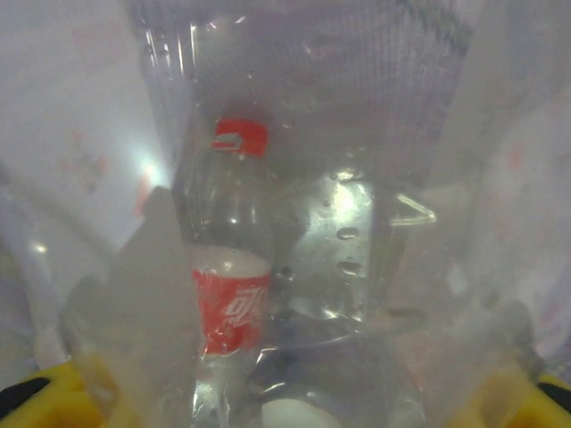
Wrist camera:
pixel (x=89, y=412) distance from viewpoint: 5.5 centimetres
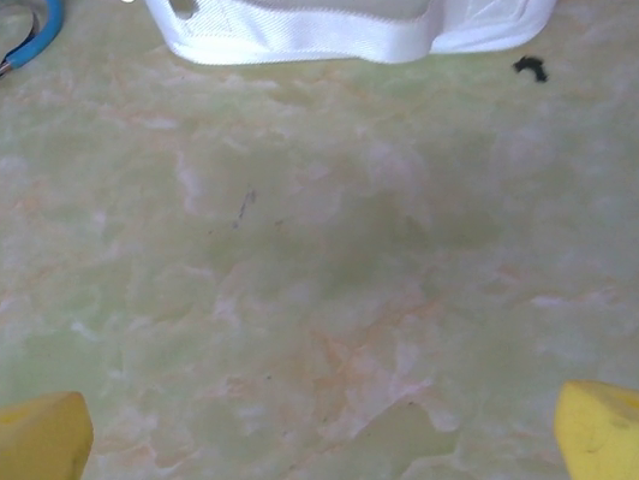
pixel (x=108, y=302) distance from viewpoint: 25.2 centimetres
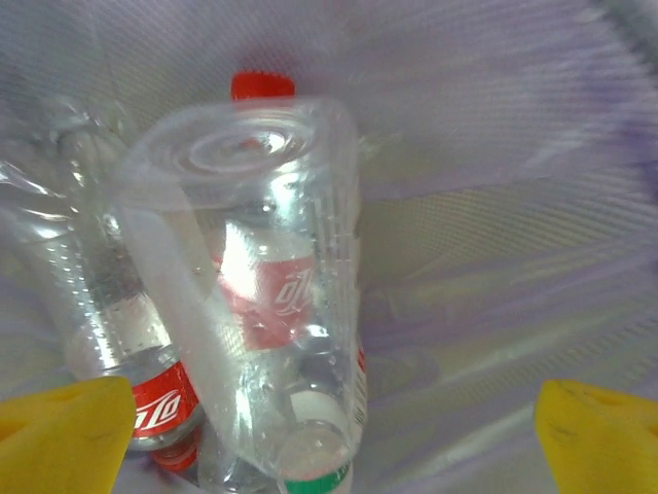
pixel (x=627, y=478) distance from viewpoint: 6.6 centimetres
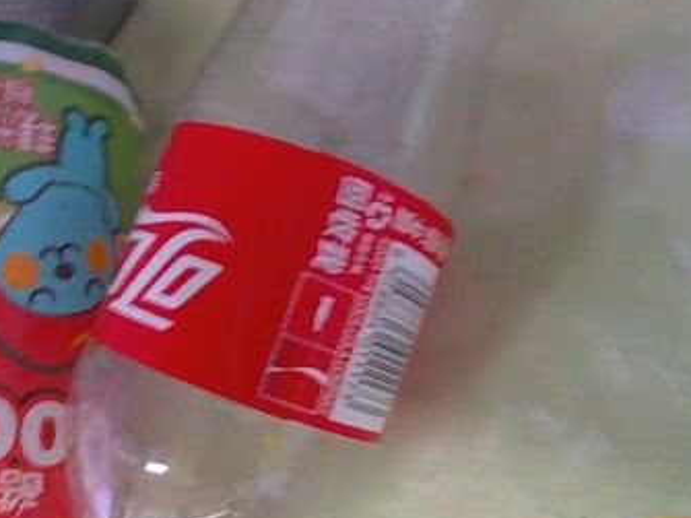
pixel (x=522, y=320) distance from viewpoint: 17.7 centimetres
